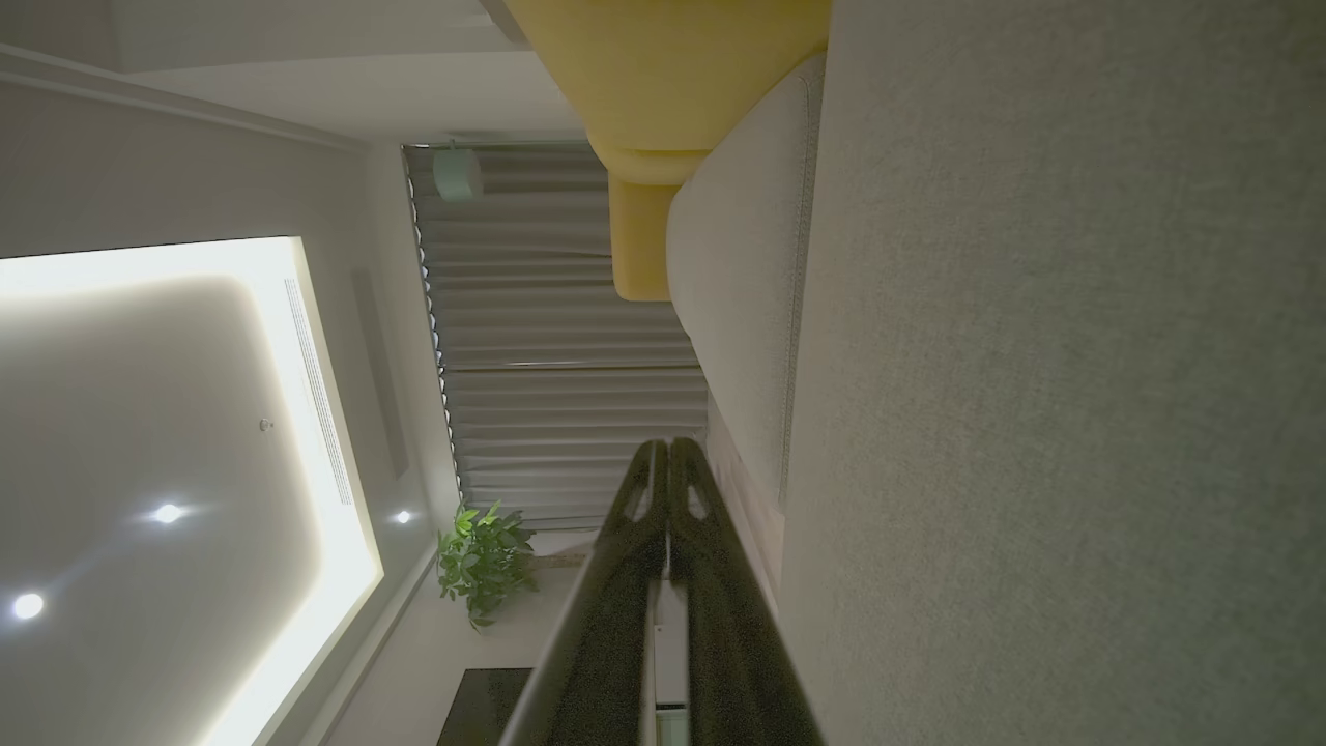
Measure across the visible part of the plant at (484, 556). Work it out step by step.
Real size: about 70.9 cm
Endpoints: (482, 518), (490, 624)
Size in pixels = sqrt((490 - 482)^2 + (624 - 518)^2) = 106 px
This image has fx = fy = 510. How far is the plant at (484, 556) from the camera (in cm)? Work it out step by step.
Depth = focal length * real size / size in pixels = 510 * 70.9 / 106 = 341.1 cm
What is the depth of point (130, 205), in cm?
178.0
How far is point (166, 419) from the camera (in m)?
2.02
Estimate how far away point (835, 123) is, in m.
0.32
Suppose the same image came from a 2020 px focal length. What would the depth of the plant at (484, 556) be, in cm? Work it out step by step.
Depth = focal length * real size / size in pixels = 2020 * 70.9 / 106 = 1351.1 cm
